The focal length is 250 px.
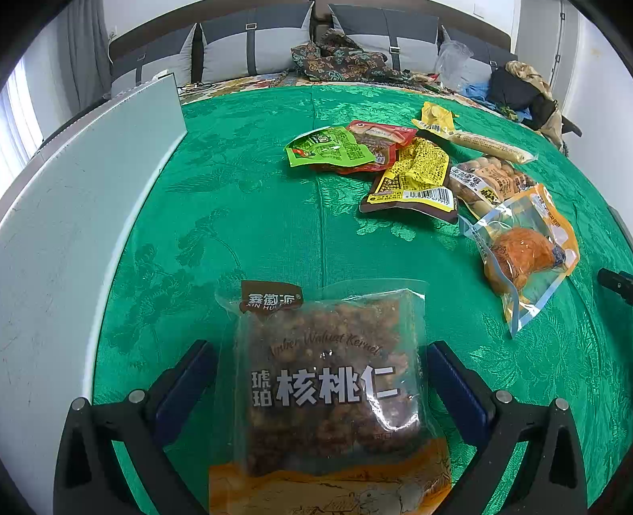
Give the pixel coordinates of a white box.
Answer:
(76, 221)

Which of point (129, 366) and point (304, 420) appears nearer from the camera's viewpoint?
point (304, 420)

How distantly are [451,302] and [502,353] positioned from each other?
0.046m

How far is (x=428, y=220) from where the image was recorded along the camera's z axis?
0.556 feet

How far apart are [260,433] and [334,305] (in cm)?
6.3

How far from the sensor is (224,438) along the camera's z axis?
83 mm

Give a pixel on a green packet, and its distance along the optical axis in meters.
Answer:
[327,147], 0.199 meters

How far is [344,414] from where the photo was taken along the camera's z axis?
0.076m

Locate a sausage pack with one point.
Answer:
[487, 183]

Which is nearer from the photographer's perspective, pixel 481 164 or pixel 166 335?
pixel 166 335

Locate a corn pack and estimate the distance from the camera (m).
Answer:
(492, 147), 0.191 m

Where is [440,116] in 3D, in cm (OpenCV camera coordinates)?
(18.4, -21.5, 29.2)

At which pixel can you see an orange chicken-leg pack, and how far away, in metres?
(523, 253), 0.127 metres

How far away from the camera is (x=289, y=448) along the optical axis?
0.223ft

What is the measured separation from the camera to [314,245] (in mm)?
153

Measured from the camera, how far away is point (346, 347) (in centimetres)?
9.4

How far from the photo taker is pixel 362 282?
0.447 feet

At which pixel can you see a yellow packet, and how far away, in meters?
(416, 177), 0.168 meters

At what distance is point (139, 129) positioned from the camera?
6.67 inches

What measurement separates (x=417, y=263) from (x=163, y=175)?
25.8 cm

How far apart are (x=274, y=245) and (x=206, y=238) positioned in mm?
49

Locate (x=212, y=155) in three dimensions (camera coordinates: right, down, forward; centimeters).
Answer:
(-11.3, -11.2, 23.7)

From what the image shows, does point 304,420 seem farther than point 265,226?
No
